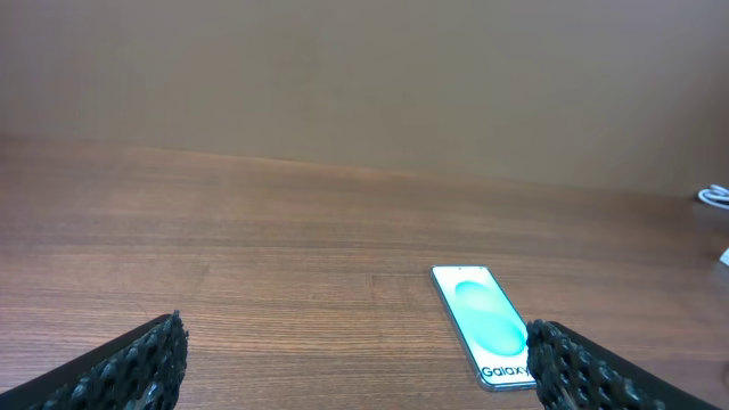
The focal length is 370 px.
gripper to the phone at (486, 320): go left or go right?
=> right
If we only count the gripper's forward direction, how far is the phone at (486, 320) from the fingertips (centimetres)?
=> 19.3 cm
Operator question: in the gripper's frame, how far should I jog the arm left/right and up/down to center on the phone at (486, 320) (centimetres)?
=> 11.5 cm right, 17.7 cm down
